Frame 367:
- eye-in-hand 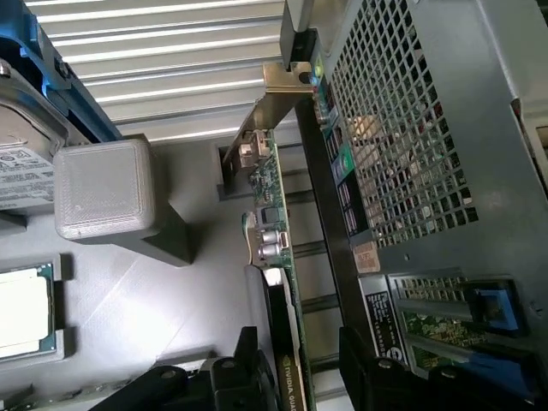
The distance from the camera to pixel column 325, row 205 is twenty-four centimetres.
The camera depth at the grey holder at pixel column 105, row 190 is ten centimetres.
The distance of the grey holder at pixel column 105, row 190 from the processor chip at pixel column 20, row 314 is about sixteen centimetres.
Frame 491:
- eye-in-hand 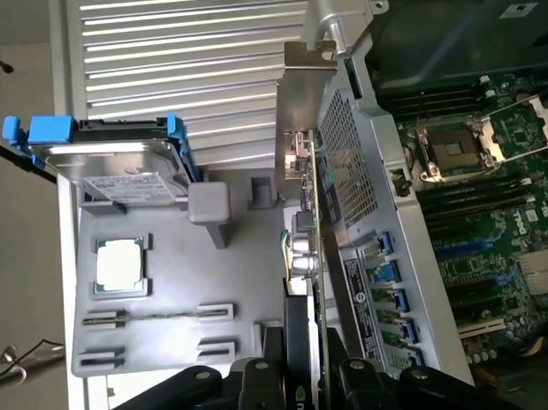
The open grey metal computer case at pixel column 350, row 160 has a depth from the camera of twenty-nine centimetres.
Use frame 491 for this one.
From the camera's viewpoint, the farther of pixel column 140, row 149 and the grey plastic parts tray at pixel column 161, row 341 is the grey plastic parts tray at pixel column 161, row 341.
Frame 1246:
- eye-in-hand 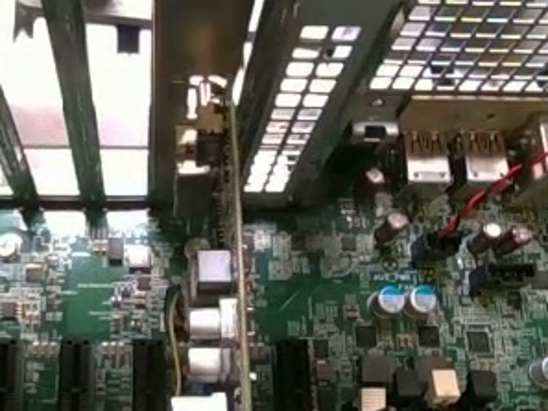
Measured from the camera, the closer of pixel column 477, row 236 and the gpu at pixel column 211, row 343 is the gpu at pixel column 211, row 343.
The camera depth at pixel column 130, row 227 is twenty-two centimetres.
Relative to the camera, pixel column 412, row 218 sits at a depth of twenty-four centimetres.
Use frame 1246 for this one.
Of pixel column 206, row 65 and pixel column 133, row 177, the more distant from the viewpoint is pixel column 133, row 177.
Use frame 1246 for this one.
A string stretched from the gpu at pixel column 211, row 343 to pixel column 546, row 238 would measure fourteen centimetres.
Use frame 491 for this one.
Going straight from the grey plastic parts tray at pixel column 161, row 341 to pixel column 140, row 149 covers twenty centimetres.
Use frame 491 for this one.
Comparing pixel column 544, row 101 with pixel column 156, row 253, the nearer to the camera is pixel column 156, row 253.
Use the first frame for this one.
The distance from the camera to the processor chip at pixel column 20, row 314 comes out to twenty centimetres.
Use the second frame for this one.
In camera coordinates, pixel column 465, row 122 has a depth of forty-two centimetres.
